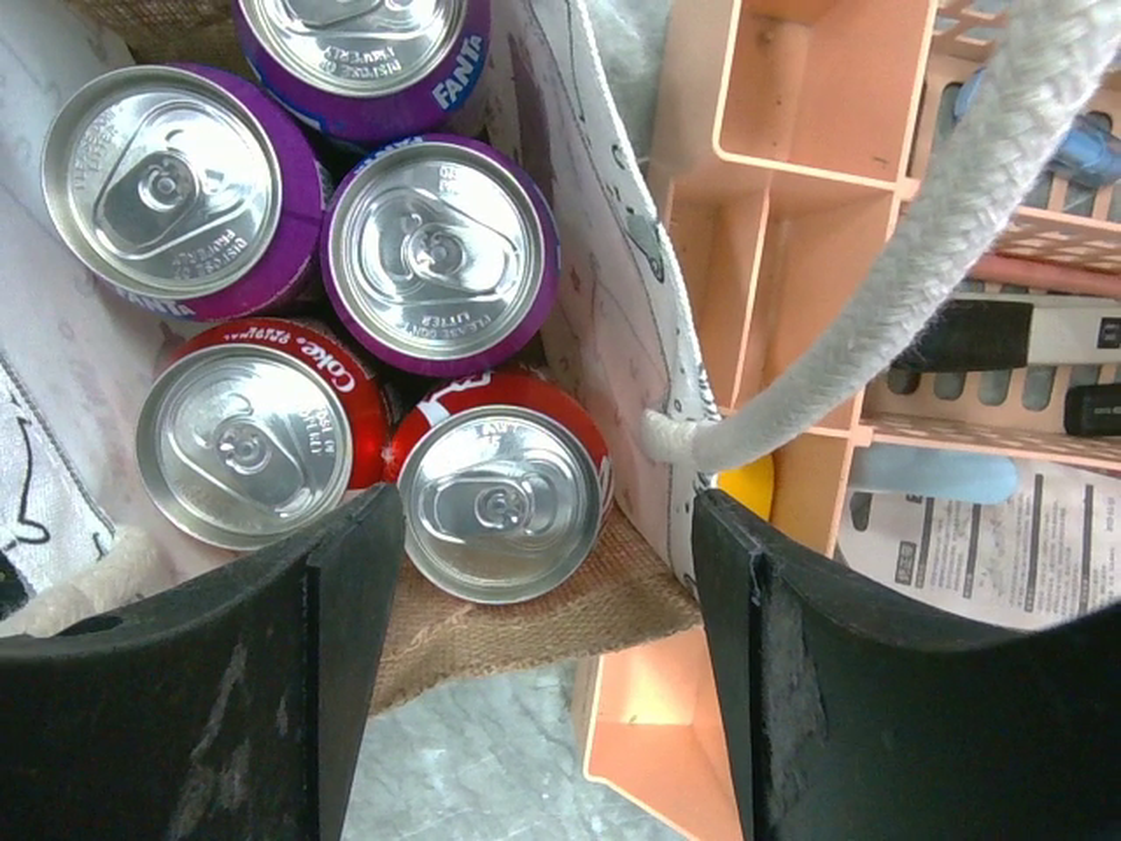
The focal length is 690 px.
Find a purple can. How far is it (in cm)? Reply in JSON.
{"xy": [442, 249], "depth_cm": 17.5}
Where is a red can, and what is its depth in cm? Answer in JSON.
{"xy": [263, 424], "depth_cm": 17.5}
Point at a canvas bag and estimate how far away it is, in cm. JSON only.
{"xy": [83, 351], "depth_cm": 17.8}
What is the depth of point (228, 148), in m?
0.165
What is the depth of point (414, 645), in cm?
16.8
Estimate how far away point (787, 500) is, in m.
0.262
